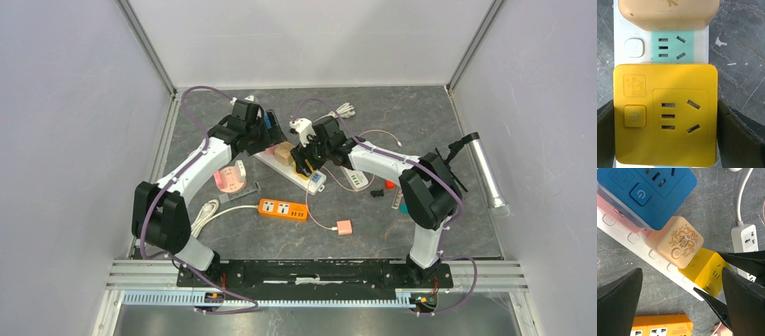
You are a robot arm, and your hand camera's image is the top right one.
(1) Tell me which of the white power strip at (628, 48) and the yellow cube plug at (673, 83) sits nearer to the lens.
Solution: the yellow cube plug
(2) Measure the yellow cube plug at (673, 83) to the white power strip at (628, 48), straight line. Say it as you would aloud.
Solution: seven centimetres
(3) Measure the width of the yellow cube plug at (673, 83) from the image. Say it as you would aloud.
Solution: six centimetres
